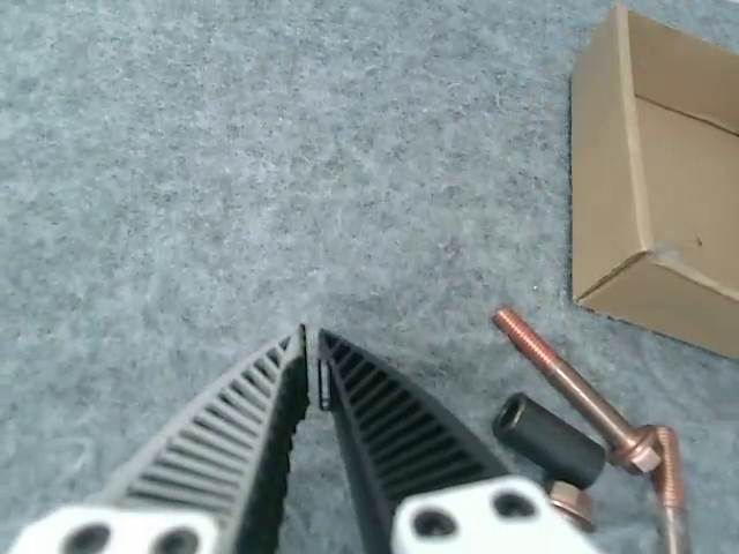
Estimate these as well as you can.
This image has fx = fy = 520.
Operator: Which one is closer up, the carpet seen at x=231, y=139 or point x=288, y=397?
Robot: point x=288, y=397
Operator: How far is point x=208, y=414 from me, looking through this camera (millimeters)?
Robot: 102 mm
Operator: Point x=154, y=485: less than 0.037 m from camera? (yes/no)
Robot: no
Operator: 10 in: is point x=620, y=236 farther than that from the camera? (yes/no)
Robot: no
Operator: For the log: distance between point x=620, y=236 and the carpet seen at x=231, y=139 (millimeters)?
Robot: 143 mm
